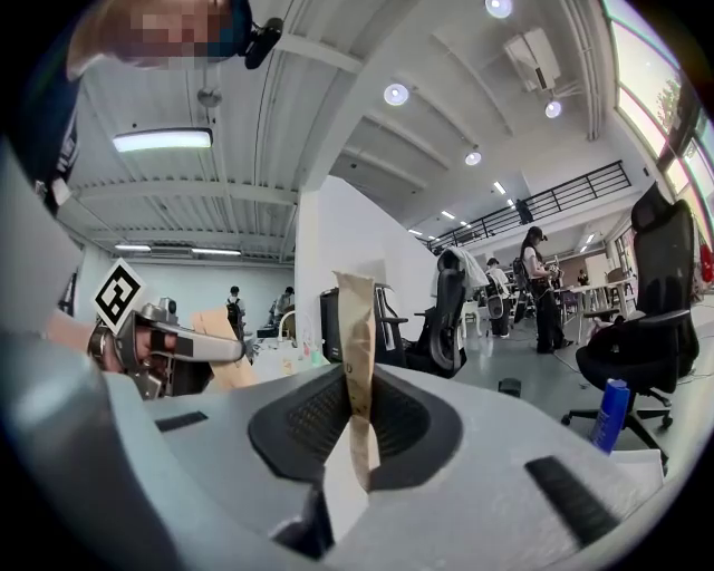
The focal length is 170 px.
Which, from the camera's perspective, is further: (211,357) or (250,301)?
(250,301)

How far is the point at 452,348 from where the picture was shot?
97.4 centimetres

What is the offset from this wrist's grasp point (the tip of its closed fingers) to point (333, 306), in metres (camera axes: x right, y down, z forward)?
(-0.262, 0.207, 1.540)

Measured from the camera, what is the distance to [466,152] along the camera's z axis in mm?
4566

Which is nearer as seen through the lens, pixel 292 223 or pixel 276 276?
pixel 292 223

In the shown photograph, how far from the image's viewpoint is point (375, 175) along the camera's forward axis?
5.87 m

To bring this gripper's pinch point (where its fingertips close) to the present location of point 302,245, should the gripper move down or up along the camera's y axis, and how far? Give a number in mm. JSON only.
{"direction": "up", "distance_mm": 432}

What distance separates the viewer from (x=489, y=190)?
5317 mm

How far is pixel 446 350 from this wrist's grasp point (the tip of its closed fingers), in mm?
1111

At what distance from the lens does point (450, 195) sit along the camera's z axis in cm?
597.3

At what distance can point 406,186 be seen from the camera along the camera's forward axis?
6.41 m

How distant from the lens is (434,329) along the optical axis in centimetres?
97.6

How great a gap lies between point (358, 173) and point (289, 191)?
4.50 m

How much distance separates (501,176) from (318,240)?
6.82 m

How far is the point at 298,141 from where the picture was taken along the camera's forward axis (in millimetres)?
1485

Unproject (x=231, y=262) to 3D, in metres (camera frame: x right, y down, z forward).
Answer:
(-3.491, -0.471, 3.916)

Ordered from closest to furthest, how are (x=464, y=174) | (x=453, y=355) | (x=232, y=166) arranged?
(x=453, y=355)
(x=232, y=166)
(x=464, y=174)

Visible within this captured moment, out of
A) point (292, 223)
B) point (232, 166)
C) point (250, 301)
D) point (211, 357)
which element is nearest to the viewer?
point (211, 357)

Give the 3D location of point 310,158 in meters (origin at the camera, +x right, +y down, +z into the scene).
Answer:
(-0.554, -1.361, 1.614)

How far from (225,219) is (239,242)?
77.8 cm

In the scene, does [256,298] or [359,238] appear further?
[256,298]

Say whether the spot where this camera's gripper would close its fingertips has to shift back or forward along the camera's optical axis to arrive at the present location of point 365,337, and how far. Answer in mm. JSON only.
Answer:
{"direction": "back", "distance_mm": 24}

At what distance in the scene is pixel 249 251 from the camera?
12.814ft

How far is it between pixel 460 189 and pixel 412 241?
4024mm

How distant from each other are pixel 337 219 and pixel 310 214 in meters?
1.23

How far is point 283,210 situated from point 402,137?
4676 millimetres

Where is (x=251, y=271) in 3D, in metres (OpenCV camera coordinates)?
(-2.988, -0.232, 4.171)
